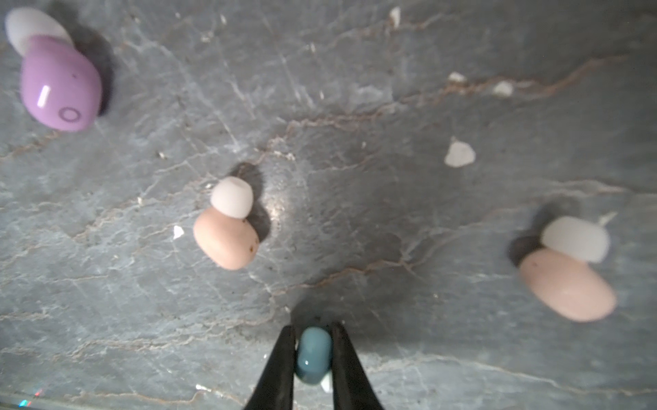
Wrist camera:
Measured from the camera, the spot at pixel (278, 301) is 93 mm away.
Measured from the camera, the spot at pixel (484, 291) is 79 mm away.
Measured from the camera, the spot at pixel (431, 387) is 100 mm away.
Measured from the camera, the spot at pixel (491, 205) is 68 mm away.
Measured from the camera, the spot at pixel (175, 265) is 94 mm away.
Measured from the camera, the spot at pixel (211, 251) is 70 mm away.
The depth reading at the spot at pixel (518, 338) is 84 mm.
